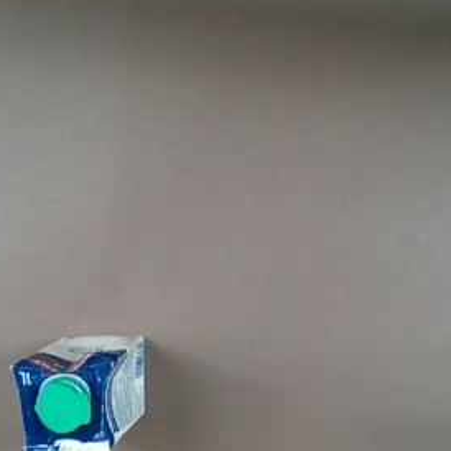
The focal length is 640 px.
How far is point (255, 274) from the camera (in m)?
0.565
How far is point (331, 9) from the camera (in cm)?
55.7
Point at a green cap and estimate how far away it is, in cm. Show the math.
Location: (63, 402)
Edge pixels: (62, 374), (62, 433)
Size in the image = 433 − 374 = 59 px
True size ≈ 3.5 cm
Distance from the camera = focal length × true size / size in the image = 640 × 3.5 / 59 = 38.0 cm
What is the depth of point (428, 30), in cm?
55.7
